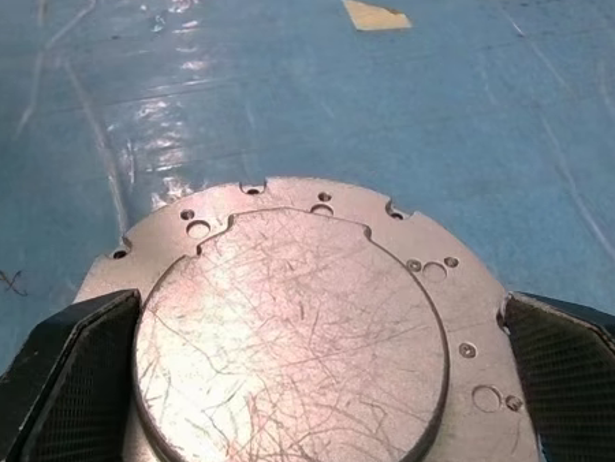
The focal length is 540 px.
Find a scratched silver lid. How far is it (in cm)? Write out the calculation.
Pixel: (287, 367)
Edges: (135, 382), (517, 382)
Apparent span = 517 - 135 = 382 px
Actual span ~ 6.3 cm
Depth = focal length * actual span / apparent span = 540 * 6.3 / 382 = 8.9 cm
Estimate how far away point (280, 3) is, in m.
0.249
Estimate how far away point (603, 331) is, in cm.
7.5
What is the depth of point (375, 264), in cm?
10.0
